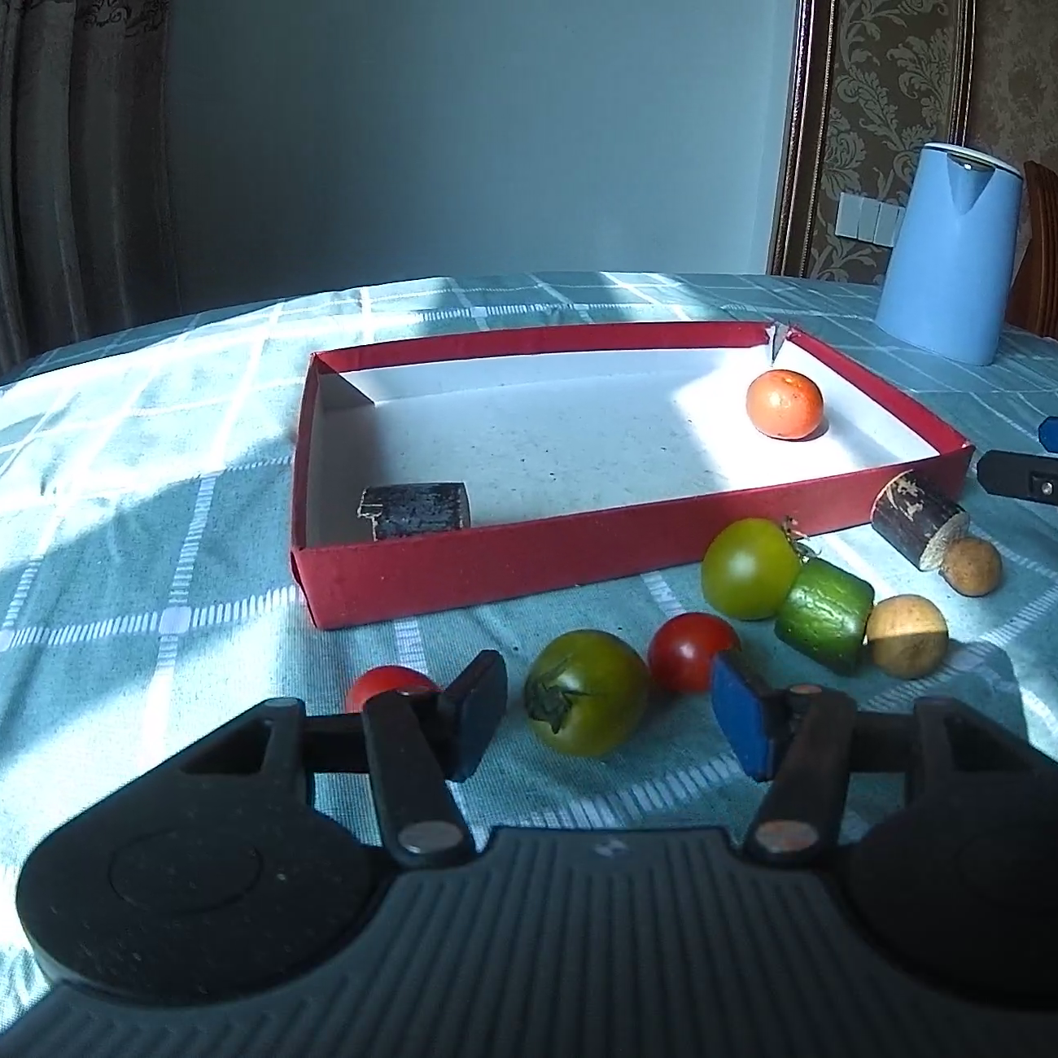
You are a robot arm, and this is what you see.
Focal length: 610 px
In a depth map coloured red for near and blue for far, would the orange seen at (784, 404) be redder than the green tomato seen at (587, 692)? No.
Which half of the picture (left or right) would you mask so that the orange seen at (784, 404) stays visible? Left.
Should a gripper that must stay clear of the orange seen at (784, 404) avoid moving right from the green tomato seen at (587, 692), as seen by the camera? Yes.
